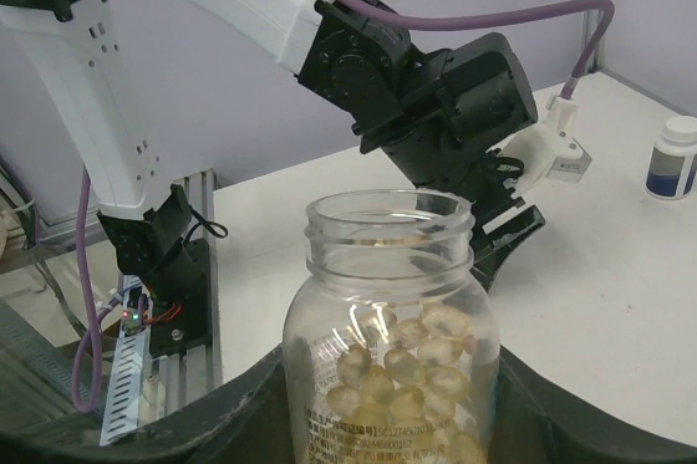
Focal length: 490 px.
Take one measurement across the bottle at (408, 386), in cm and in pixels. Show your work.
True size ≈ 4.6 cm
Opposite edges: (288, 386), (494, 386)
Size in the image = 494 − 288 = 206 px
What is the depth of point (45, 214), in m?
0.802
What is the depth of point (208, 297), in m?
0.587
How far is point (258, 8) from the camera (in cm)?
32.1
